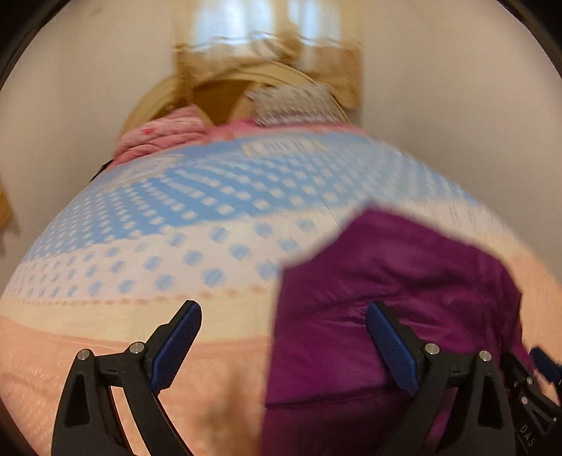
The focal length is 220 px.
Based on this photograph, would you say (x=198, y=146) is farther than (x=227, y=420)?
Yes

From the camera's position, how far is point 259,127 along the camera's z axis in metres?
1.16

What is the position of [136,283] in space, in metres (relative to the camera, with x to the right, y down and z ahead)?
(-0.212, 0.062, 0.258)

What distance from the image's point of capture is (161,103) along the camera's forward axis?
3.799ft

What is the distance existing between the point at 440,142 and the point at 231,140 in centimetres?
146.6

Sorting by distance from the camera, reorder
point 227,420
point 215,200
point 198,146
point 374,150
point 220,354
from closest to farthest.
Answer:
1. point 227,420
2. point 220,354
3. point 215,200
4. point 374,150
5. point 198,146

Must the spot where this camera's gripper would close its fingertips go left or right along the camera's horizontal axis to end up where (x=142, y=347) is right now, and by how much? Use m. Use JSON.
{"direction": "left", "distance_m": 0.055}

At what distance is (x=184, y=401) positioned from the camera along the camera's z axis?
146mm

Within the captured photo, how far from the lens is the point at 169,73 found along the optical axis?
1.04 meters

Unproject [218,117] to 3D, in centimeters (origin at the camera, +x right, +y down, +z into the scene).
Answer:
(-46.5, -89.2, 133.2)

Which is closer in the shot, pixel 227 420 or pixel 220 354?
pixel 227 420

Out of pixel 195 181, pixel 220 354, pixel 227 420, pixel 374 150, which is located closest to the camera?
pixel 227 420

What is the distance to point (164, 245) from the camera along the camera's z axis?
324 millimetres

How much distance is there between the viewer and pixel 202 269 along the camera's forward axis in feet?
0.93

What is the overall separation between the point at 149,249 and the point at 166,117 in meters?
1.26

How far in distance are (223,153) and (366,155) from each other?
515 mm

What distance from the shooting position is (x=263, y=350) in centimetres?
19.2

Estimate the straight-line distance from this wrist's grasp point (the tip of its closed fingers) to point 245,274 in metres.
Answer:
0.15

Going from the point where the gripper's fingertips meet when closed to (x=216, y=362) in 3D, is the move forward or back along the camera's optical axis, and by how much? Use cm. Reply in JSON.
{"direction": "forward", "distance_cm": 5.1}

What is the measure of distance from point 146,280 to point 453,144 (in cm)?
176.5

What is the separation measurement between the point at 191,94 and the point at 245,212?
136.4cm

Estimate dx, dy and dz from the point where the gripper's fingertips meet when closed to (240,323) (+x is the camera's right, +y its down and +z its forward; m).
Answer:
(-0.046, 0.054, 0.087)

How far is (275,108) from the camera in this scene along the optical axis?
3.847ft

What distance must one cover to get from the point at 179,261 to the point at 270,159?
0.45 metres

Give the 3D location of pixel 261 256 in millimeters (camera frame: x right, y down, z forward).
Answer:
(-30, 22, 301)

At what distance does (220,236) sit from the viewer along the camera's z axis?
1.106ft

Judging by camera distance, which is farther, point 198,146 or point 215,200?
point 198,146
